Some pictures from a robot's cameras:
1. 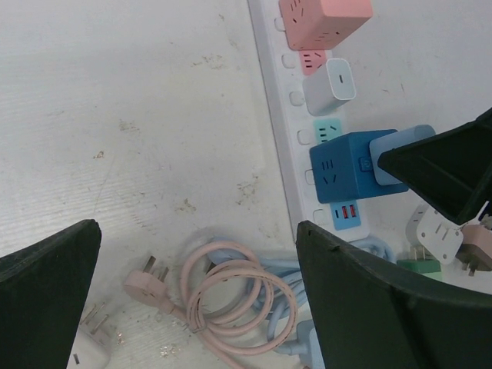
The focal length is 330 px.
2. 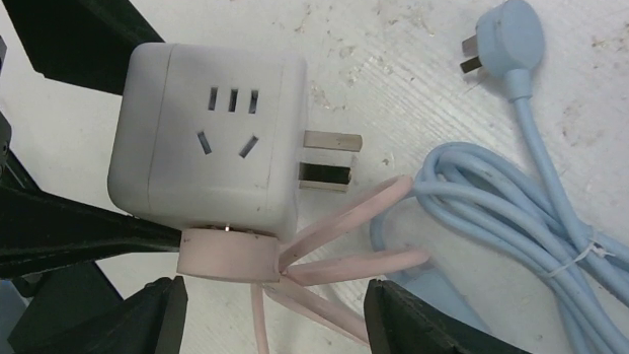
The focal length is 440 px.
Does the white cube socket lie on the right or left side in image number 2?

Left

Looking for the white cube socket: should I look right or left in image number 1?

Right

